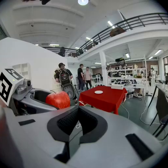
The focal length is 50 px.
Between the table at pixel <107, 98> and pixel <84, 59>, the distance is 3.95 meters.
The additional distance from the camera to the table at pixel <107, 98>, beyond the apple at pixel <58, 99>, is 0.55 meters.
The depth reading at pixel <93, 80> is 7.68 meters.
